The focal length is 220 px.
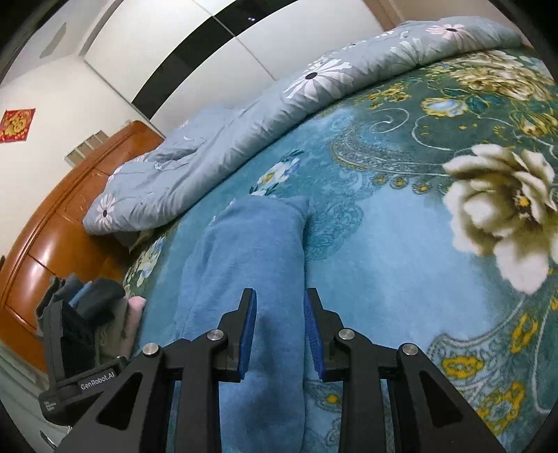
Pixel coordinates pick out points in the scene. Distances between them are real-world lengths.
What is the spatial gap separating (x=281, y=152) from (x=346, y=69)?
265 millimetres

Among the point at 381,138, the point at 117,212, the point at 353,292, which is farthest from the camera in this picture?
the point at 117,212

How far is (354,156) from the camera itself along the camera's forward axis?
267 millimetres

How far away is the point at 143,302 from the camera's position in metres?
0.46

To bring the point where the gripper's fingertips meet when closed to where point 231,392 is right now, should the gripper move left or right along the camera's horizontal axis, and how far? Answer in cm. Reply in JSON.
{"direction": "left", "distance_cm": 3.3}

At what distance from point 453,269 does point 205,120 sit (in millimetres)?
1355

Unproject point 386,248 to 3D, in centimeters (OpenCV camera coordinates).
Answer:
(9.1, 0.7, 16.5)

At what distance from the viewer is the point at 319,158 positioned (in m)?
0.32

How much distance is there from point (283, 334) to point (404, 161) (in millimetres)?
219

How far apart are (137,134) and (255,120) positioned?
1.29m

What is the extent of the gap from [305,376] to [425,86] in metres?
0.48

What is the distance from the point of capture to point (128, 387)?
4.8 centimetres

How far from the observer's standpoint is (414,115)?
0.23m

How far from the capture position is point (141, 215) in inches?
26.17

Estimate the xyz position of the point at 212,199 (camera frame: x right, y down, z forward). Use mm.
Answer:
(-173, -108, 542)

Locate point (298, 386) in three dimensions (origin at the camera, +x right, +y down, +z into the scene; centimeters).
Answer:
(1.4, 10.2, 12.5)

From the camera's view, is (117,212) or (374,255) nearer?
(374,255)

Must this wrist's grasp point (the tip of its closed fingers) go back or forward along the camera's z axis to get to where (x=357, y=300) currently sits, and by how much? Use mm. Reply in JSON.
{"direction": "forward", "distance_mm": 28}

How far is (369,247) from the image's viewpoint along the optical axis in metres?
0.18

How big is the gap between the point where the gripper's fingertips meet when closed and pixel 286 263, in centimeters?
5.1

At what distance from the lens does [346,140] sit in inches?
11.93

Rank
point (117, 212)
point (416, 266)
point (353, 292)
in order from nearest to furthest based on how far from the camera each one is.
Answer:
1. point (416, 266)
2. point (353, 292)
3. point (117, 212)

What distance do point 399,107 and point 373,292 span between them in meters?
0.31

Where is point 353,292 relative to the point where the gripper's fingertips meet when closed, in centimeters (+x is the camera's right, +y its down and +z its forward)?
(5.9, 0.5, 3.4)

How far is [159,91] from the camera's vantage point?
1.29m

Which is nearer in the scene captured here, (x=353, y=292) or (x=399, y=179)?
(x=353, y=292)
